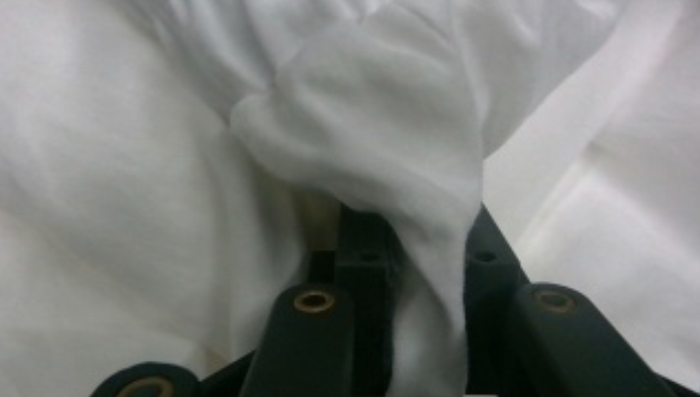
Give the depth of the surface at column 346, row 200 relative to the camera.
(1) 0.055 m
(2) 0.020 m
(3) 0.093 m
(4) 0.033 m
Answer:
(3)
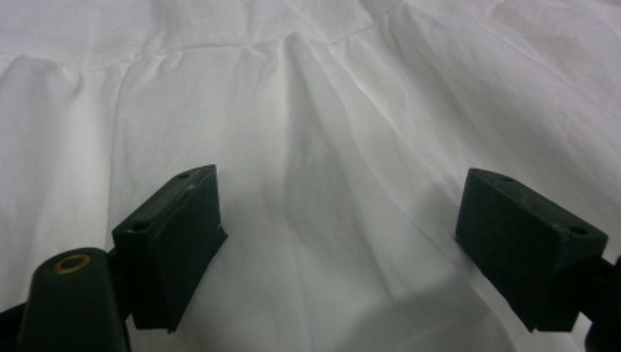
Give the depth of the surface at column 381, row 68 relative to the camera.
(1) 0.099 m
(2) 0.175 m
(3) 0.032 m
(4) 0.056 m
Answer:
(2)
